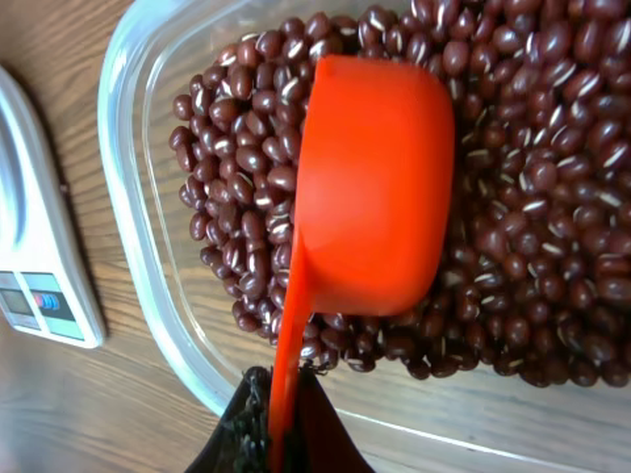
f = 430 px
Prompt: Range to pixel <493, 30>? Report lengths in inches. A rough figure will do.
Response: 4 in.

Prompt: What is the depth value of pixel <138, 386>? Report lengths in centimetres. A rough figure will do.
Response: 30 cm.

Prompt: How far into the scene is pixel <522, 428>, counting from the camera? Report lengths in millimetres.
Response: 150 mm.

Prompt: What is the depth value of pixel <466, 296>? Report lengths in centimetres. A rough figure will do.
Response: 11 cm.

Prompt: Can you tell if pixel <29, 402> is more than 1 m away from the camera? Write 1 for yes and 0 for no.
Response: 0

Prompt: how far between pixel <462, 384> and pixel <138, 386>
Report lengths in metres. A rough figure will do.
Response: 0.24 m.

